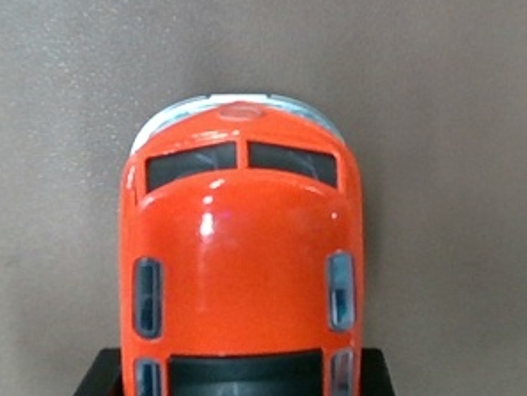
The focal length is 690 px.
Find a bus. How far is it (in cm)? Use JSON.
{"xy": [238, 194], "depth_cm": 12.1}
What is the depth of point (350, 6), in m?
0.167
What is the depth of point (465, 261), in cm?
17.3
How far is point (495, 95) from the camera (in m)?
0.171
